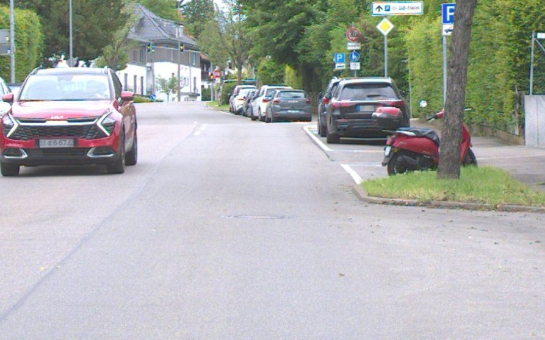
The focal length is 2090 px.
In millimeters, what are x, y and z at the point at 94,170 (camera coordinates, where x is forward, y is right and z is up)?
(32525, -2767, -10)

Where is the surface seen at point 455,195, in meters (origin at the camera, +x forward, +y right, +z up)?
(25.73, 2.25, -0.31)

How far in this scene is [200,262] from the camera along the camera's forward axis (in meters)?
17.4

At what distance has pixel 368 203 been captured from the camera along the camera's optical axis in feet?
86.5

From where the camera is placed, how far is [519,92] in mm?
43759

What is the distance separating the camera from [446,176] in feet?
96.5

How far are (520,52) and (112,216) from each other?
20.9m

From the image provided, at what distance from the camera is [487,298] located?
14.9 metres

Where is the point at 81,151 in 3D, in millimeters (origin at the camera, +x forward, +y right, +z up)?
(31700, -2897, 277)

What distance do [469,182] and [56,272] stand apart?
11.9 m

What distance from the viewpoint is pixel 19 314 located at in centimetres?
1358

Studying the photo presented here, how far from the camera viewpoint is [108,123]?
3174 centimetres

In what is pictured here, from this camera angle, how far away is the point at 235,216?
2333cm

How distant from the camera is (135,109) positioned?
3240cm
